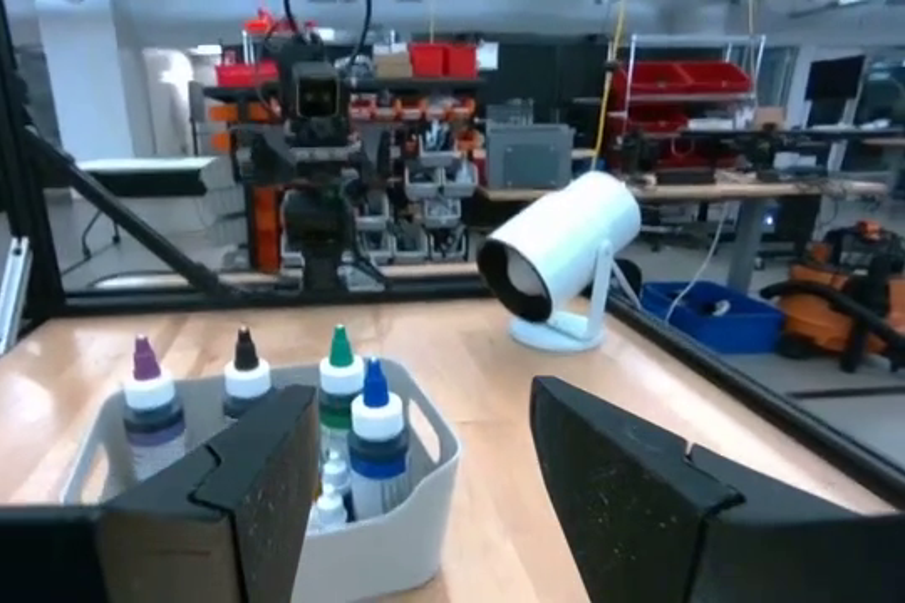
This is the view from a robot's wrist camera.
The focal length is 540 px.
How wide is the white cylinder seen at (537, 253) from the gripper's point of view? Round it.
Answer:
0.10 metres
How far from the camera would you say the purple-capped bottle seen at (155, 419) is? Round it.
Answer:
0.32 metres
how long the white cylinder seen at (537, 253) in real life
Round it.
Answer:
0.17 metres
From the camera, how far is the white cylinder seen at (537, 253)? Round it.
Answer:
0.54 metres
